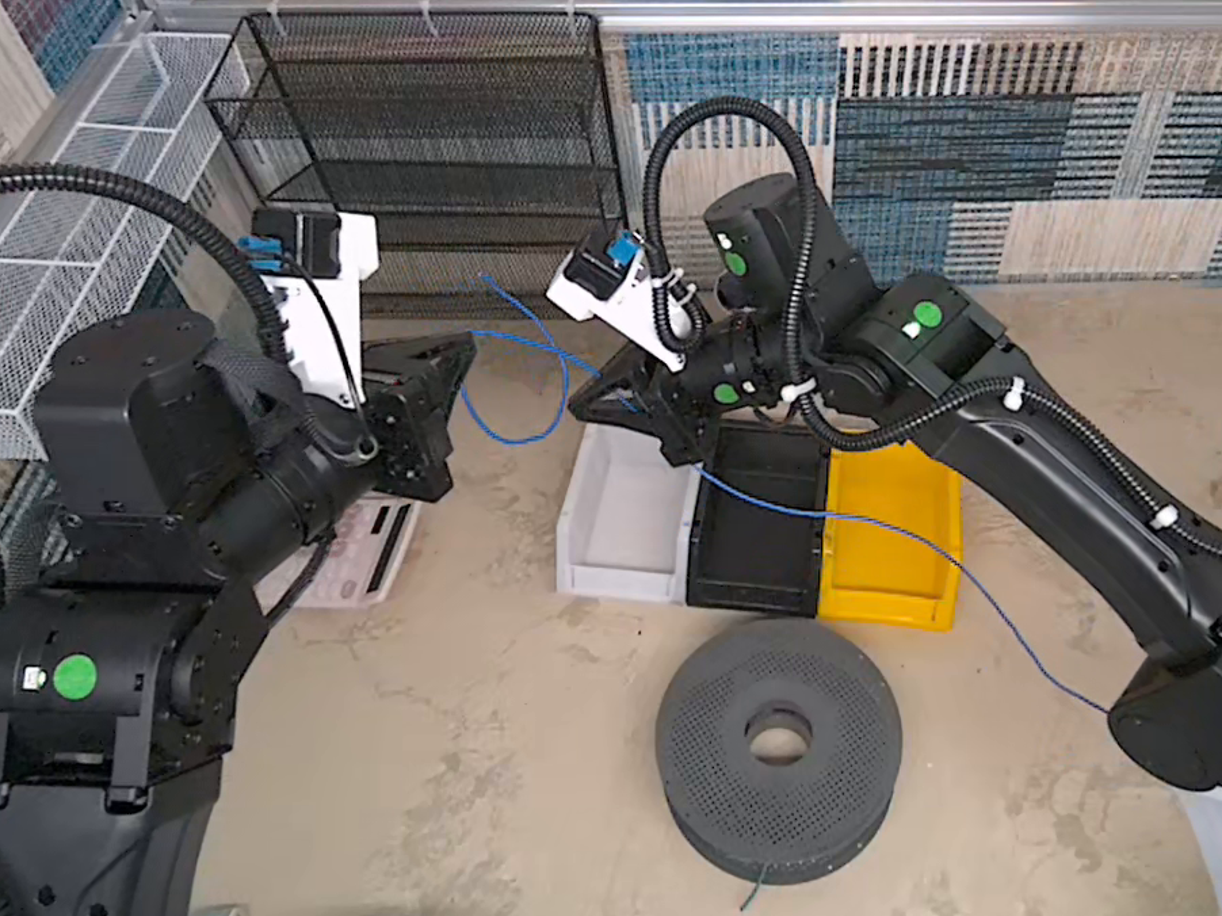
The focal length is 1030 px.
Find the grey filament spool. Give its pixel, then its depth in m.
(745, 816), 0.784 m
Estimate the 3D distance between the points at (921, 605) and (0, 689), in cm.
71.0
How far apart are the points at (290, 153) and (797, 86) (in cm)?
54.9
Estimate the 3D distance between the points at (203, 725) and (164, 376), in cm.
13.3
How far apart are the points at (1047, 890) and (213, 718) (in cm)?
66.2
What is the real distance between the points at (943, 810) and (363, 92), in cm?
88.0
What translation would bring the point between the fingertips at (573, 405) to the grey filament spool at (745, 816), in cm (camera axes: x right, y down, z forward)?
11.5, 31.4, 8.6
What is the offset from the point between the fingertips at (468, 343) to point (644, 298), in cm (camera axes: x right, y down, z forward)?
9.8, -2.8, 2.3
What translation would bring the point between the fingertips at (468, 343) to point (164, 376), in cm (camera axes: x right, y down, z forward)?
-5.4, 2.2, -20.4
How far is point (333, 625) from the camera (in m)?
0.963
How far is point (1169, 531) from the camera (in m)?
0.512
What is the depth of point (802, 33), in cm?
102.8
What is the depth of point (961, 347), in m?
0.540
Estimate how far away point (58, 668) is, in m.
0.360
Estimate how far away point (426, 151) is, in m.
1.116
